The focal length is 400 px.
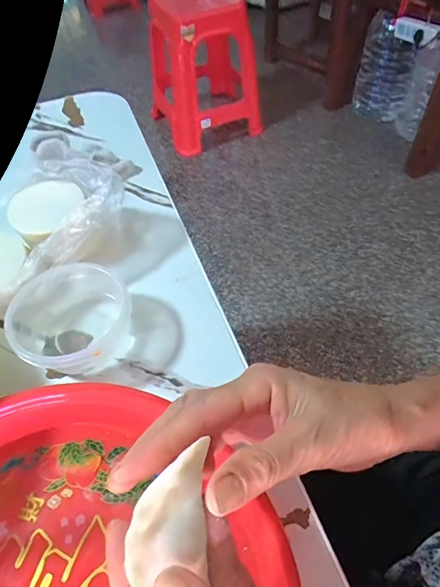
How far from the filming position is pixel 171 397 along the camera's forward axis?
341 millimetres

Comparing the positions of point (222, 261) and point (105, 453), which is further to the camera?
point (222, 261)

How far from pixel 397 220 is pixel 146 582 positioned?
4.109 ft

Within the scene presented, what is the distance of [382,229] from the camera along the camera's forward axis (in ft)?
3.999

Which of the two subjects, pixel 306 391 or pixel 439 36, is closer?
pixel 306 391

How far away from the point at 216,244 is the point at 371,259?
479mm

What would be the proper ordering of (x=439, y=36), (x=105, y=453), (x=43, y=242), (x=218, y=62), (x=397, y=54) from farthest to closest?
(x=218, y=62)
(x=397, y=54)
(x=439, y=36)
(x=43, y=242)
(x=105, y=453)

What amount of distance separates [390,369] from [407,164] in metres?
0.656

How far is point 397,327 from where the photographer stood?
1067mm

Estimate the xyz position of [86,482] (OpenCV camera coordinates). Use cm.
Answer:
(-10.0, 14.3, 29.7)

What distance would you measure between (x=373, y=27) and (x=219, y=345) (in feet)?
4.256

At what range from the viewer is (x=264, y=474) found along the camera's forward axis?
0.172 metres

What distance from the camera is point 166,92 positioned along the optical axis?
1.487 m

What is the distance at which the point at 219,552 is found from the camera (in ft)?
0.595

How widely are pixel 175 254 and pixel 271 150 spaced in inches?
44.80

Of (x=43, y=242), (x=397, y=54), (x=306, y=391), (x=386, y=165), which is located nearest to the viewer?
(x=306, y=391)

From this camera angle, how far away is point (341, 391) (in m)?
0.210

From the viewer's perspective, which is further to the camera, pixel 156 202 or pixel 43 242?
pixel 156 202

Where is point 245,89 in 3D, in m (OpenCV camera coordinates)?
(0.091, -0.710, 1.446)

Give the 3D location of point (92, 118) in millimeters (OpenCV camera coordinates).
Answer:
(-176, -241, 578)

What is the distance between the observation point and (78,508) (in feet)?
0.942

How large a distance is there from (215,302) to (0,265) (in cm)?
19.8

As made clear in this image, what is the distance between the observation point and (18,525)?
0.927ft
